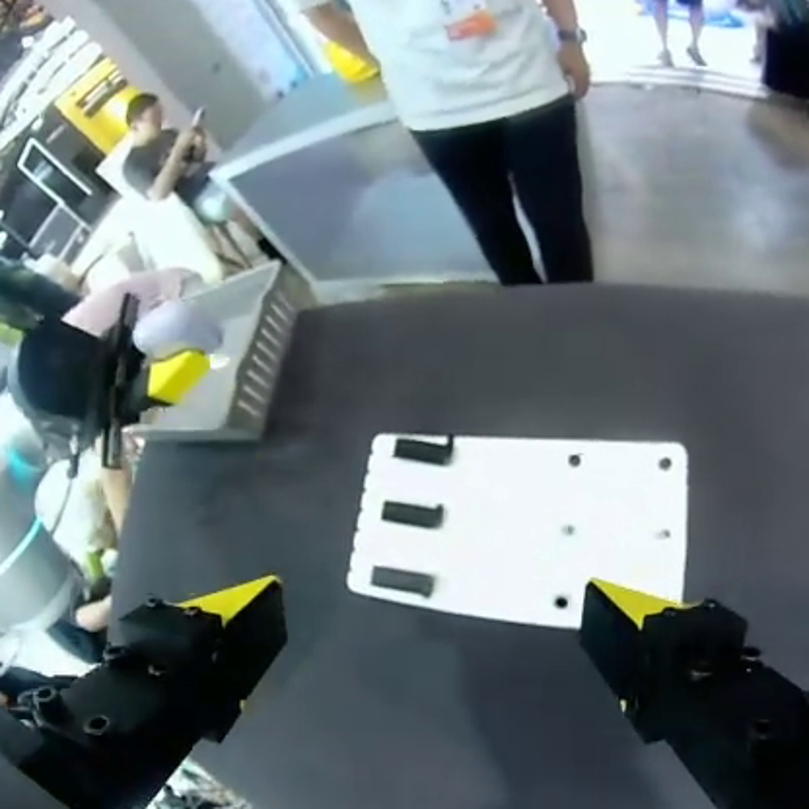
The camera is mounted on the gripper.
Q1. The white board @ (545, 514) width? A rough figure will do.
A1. 158 millimetres.

